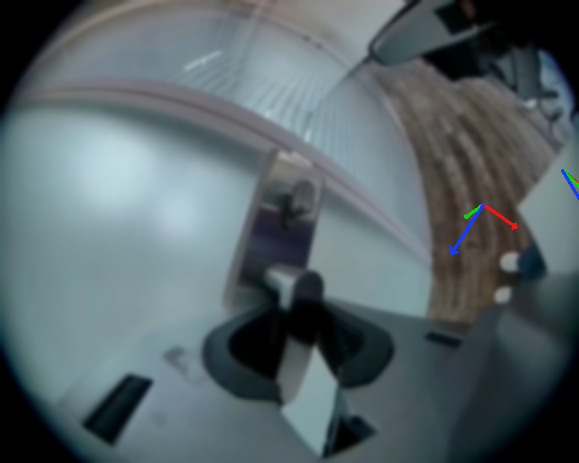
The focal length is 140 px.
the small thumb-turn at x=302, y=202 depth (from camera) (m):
0.11
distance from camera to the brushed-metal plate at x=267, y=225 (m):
0.11
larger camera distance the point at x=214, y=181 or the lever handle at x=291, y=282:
point at x=214, y=181
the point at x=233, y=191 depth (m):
0.15
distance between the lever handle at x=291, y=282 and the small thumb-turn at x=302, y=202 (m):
0.06
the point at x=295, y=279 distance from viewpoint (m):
0.08
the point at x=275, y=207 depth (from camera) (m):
0.12
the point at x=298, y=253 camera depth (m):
0.12
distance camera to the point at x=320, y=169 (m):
0.19
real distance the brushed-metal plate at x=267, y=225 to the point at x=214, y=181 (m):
0.09
